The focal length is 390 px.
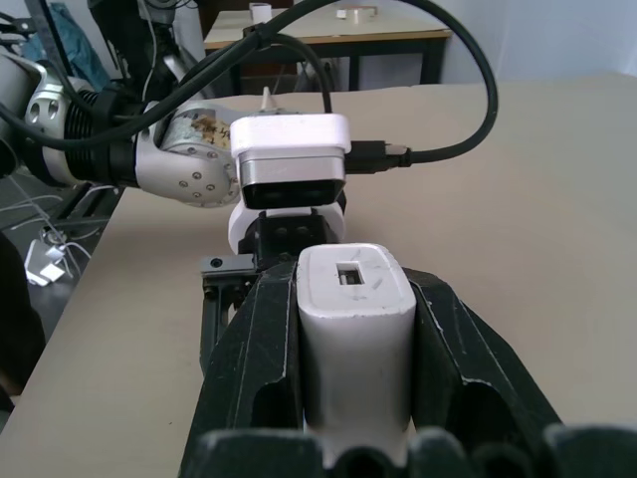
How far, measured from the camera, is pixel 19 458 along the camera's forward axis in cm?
16.7

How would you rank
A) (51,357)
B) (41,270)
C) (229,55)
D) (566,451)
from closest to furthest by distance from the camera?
(566,451) → (229,55) → (51,357) → (41,270)

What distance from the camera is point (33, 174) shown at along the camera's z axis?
253 mm

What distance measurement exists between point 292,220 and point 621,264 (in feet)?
0.770

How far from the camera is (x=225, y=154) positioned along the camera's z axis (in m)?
0.244

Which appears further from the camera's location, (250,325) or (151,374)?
(151,374)

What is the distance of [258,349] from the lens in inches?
2.39

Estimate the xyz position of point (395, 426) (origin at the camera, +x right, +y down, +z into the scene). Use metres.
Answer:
(0.016, 0.037, 0.076)

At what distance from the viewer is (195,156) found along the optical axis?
0.790 ft

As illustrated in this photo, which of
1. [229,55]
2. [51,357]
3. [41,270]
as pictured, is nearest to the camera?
[229,55]

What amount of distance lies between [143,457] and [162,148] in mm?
170

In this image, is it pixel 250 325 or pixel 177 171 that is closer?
pixel 250 325

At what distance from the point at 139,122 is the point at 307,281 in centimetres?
13.1

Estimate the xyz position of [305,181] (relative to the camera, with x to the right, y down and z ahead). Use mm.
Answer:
(-3, -23, 160)

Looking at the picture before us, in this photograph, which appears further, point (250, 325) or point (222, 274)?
point (222, 274)

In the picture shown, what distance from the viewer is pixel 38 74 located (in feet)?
0.797

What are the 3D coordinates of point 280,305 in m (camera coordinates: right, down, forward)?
(-0.006, 0.012, 0.070)

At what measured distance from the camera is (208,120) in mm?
254

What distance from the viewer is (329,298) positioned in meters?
0.072

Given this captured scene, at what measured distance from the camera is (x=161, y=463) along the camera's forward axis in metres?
0.164

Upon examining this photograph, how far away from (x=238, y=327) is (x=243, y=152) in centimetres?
10.1

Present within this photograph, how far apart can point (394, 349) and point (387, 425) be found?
0.057 feet
